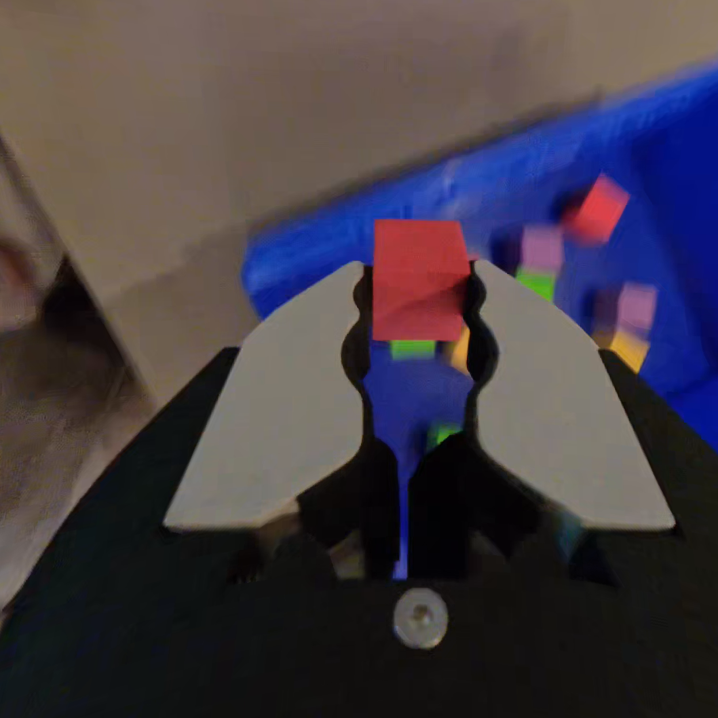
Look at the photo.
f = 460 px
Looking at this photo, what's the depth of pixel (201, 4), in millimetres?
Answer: Looks like 250 mm.
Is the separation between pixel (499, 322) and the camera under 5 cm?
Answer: no
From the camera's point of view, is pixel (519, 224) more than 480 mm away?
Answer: no
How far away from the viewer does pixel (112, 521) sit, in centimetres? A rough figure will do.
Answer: Estimated at 7 cm.
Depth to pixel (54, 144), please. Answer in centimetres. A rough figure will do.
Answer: 25 cm from the camera.
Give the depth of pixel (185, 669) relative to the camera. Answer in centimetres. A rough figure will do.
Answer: Roughly 5 cm from the viewpoint.
